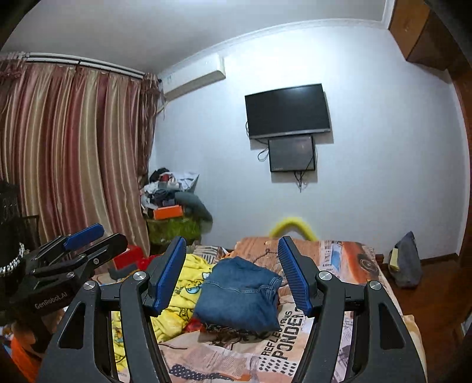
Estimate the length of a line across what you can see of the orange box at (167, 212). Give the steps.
True span ≈ 28.3 cm
Edge pixels: (153, 215), (183, 210)
Apparent span = √((183 − 153)² + (215 − 210)²) = 30 px
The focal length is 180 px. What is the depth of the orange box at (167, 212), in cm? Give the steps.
Distance = focal length × true span / apparent span = 180 × 28.3 / 30 = 169.8 cm
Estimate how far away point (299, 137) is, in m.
1.348
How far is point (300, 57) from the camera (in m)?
1.239
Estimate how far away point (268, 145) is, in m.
1.488
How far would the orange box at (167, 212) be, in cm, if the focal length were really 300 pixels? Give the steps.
Distance = focal length × true span / apparent span = 300 × 28.3 / 30 = 283.0 cm
